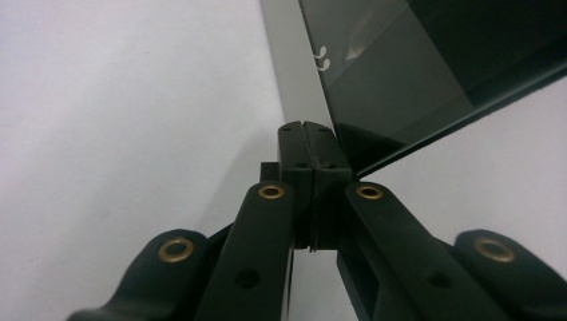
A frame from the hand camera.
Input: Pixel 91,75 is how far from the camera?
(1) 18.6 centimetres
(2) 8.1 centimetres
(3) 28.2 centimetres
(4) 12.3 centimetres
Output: 4
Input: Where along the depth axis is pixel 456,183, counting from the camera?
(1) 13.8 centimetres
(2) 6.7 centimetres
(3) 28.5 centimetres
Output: 1
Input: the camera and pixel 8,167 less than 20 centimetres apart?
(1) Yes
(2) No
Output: 1
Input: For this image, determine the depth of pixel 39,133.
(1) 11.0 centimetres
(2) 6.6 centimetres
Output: 1
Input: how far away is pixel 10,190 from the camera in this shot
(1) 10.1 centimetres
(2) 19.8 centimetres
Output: 1
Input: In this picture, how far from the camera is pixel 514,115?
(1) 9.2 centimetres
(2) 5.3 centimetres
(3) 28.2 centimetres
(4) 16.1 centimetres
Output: 4
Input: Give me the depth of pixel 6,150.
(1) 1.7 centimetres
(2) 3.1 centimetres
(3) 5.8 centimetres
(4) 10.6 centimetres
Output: 4
